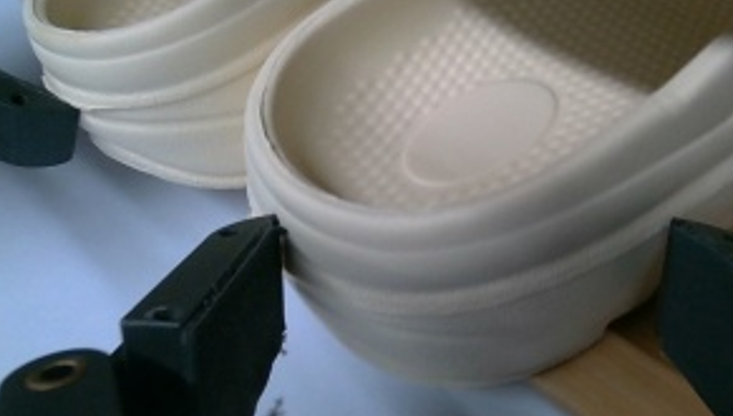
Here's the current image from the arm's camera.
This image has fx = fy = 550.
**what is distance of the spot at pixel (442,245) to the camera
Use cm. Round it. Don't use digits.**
Eight centimetres.

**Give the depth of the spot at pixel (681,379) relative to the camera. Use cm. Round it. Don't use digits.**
Eleven centimetres.

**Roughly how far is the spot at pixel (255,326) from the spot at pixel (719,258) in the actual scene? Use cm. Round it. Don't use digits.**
Seven centimetres.

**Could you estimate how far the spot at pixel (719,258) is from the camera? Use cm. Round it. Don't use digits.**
Seven centimetres.

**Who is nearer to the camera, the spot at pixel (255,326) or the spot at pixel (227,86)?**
The spot at pixel (255,326).

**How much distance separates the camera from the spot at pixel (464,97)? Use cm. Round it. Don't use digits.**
Sixteen centimetres.

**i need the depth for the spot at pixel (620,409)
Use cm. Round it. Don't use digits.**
Eleven centimetres.

